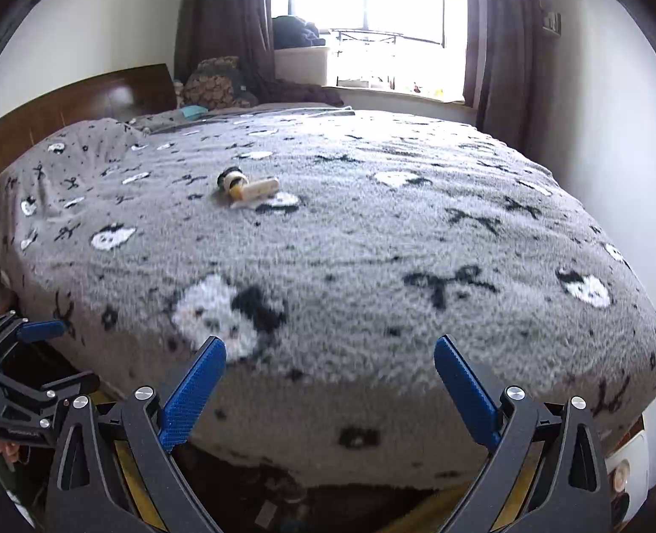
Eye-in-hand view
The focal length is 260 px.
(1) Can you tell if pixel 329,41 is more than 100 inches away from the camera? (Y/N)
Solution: N.
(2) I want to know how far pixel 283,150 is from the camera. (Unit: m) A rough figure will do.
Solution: 0.53 metres.
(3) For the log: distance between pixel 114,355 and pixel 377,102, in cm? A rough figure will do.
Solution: 182 centimetres.
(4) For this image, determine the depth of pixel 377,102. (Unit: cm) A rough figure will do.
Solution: 147 centimetres.
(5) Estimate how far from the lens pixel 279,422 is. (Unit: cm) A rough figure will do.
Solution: 15 centimetres.
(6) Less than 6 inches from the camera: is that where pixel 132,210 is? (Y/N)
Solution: N.
